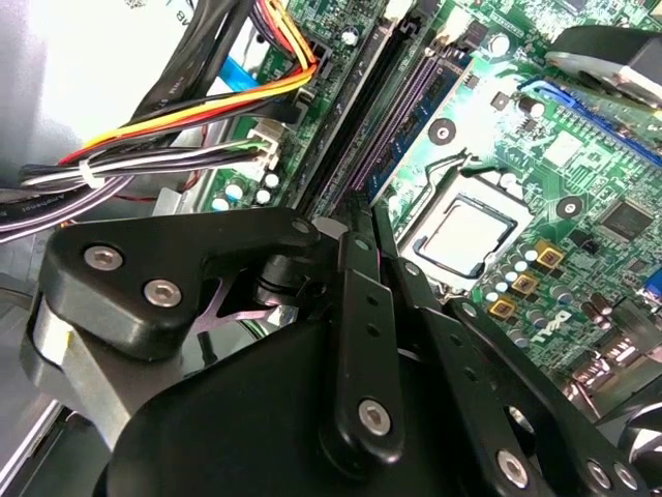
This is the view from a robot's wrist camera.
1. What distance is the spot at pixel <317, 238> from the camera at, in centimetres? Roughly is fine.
The camera is 12 cm from the spot at pixel <317, 238>.
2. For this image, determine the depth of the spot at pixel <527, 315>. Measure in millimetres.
Around 230 mm.
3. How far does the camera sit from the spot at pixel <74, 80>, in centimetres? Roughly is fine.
About 18 cm.
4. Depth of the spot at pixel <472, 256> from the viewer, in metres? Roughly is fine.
The spot at pixel <472, 256> sits about 0.20 m away.
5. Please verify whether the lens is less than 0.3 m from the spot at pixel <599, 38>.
yes
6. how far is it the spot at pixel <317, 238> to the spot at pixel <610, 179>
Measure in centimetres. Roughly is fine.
Around 15 cm, point to point.
